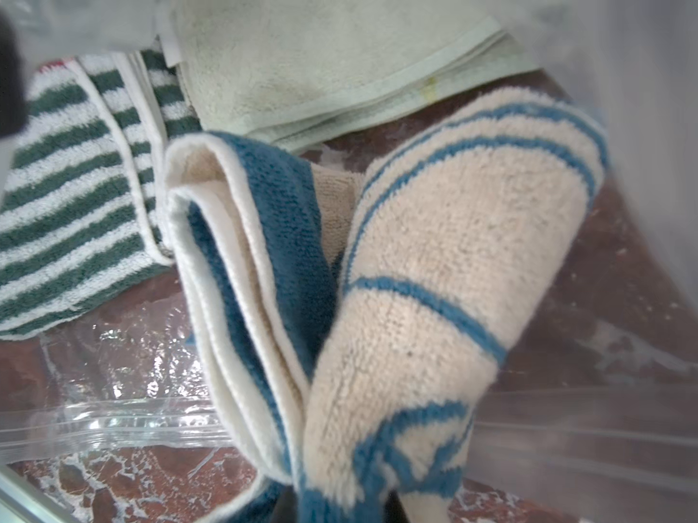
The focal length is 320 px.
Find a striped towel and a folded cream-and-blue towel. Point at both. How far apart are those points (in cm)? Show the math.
Striped towel: pixel (59, 224), depth ~ 18.6 cm
Folded cream-and-blue towel: pixel (415, 298), depth ~ 6.8 cm
Difference across the image ~ 18.0 cm
Depth difference = 18.6 - 6.8 = 11.8 cm
Total distance = sqrt(difference across the image**2 + depth difference**2) = sqrt(18.0**2 + 11.8**2) = 21.5 cm
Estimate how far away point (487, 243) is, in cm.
6.6
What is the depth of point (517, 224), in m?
0.07
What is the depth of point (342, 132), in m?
0.16
